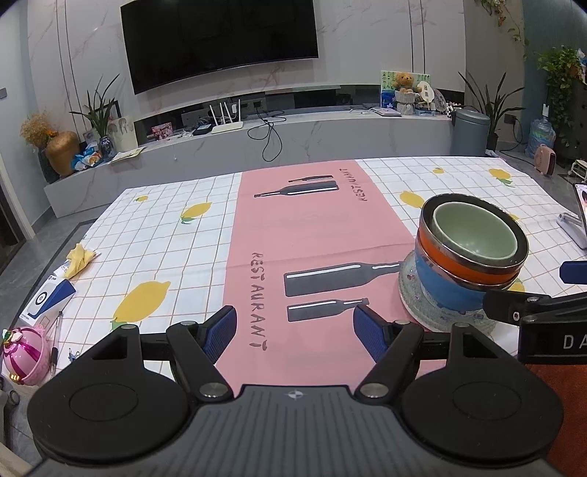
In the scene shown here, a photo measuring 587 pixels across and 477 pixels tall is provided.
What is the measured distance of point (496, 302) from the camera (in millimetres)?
120

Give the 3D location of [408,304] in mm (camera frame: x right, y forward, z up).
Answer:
(123, 272, -64)

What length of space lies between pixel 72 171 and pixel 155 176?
75.5 cm

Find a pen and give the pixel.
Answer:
[55, 343]

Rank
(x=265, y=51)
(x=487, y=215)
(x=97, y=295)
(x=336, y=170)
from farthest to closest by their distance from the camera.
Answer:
(x=265, y=51) → (x=336, y=170) → (x=97, y=295) → (x=487, y=215)

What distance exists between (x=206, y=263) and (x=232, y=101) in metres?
1.463

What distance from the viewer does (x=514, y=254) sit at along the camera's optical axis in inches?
7.45

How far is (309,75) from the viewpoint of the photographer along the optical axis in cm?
146.7

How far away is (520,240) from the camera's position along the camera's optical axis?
20.2 centimetres

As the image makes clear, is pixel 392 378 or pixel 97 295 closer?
pixel 392 378

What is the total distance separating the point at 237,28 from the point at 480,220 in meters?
1.601

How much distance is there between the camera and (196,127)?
5.171ft

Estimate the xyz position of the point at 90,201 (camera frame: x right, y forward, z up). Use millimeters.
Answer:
(-1476, 1564, 315)

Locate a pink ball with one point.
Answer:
(24,357)

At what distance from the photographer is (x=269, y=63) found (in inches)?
54.98

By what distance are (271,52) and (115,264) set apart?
1445mm

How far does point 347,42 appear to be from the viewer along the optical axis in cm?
132.6

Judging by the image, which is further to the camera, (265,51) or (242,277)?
(265,51)

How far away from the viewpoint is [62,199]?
4.989 feet
